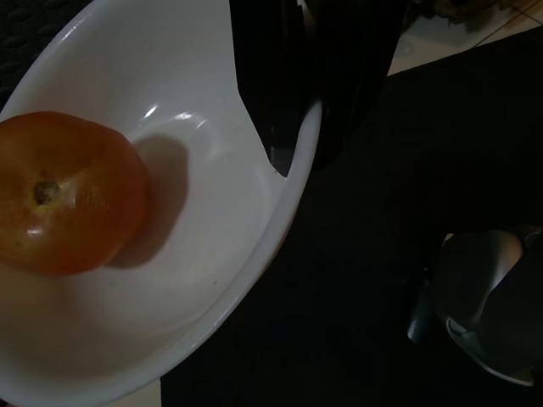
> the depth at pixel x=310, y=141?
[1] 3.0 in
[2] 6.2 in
[1]
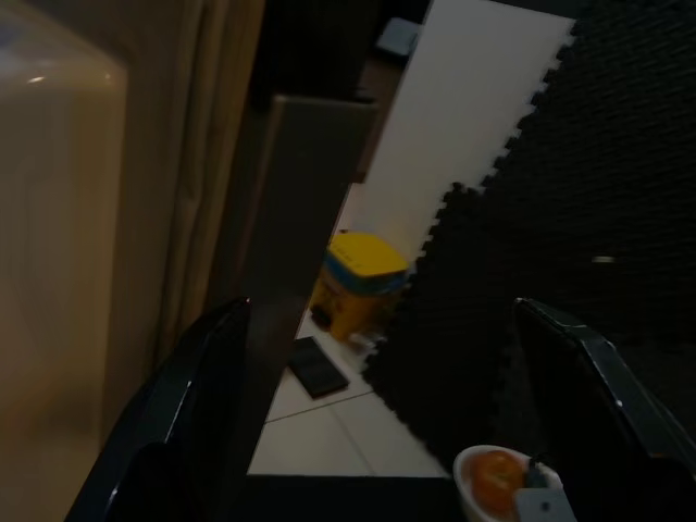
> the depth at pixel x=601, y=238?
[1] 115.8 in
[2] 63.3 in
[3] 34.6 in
[3]
